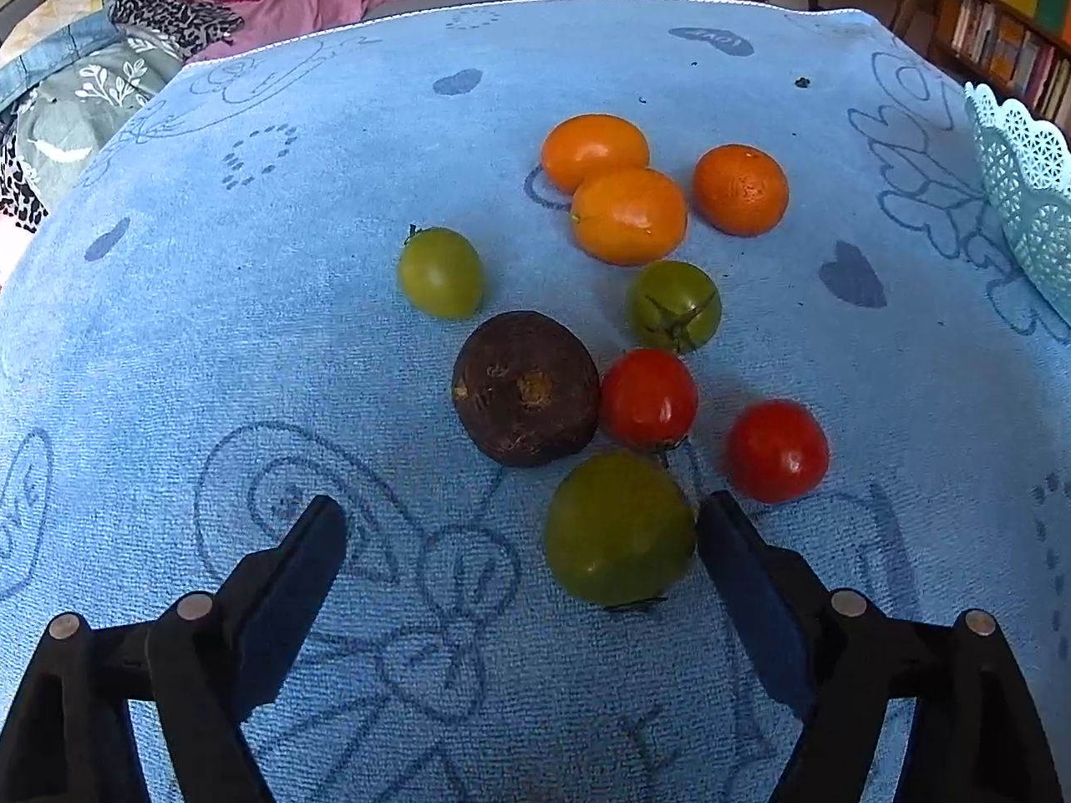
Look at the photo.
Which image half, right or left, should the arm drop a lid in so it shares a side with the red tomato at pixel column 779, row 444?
right
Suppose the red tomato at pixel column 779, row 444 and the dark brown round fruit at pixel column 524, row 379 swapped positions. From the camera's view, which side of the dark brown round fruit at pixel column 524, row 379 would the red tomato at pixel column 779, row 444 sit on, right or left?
left
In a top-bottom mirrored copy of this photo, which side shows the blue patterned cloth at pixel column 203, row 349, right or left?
left
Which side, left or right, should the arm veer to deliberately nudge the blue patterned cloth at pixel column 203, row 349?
left
